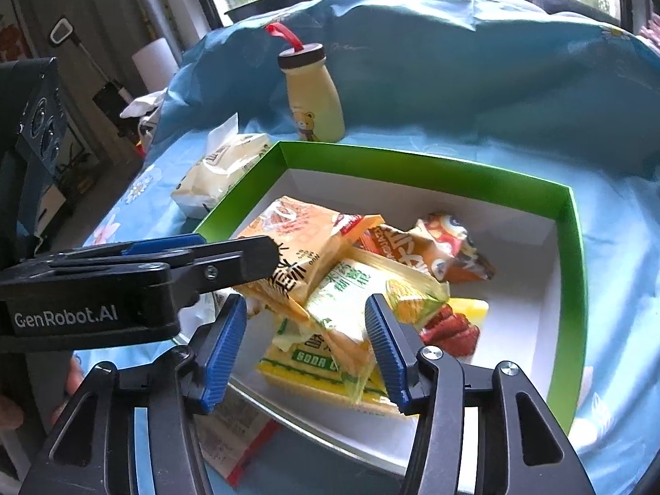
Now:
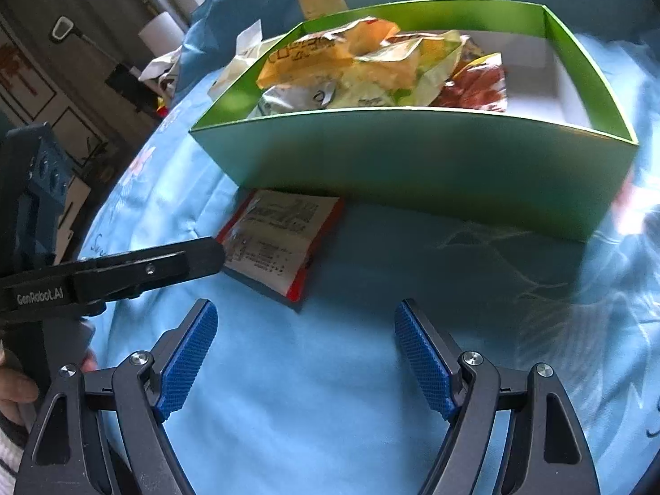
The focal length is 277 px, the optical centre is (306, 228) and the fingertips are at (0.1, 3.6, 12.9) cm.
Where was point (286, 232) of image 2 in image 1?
[229, 431]
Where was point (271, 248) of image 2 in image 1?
[215, 440]
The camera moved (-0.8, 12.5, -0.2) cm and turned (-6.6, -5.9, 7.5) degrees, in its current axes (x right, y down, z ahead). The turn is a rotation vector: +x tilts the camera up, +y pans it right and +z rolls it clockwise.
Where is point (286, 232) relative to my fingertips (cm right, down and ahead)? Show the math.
Match in image 1: (229, 431)
Lens distortion: too large to triangulate
Estimated depth ~ 17.3 cm
Right of the camera = (x - centre x) * depth / focal length = (286 - 306) * 17.3 / 277 = -1.2 cm
Down from the camera = (y - centre y) * depth / focal length = (232 - 228) * 17.3 / 277 = 0.2 cm
Offset = (right, down, depth) - fingertips = (-1.2, 0.2, 17.3) - (0.1, 3.6, 12.9) = (-1.3, -3.4, 4.4) cm
Would the fingertips close on that exact spot? no
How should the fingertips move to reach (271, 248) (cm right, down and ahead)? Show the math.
Match in image 1: (215, 440)
Lens distortion: too large to triangulate
Estimated depth ~ 17.1 cm
Right of the camera = (x - centre x) * depth / focal length = (271 - 306) * 17.1 / 277 = -2.2 cm
Down from the camera = (y - centre y) * depth / focal length = (248 - 228) * 17.1 / 277 = 1.2 cm
Offset = (right, down, depth) - fingertips = (-2.2, 1.2, 17.1) - (0.1, 3.6, 12.9) = (-2.3, -2.4, 4.2) cm
Would the fingertips close on that exact spot? no
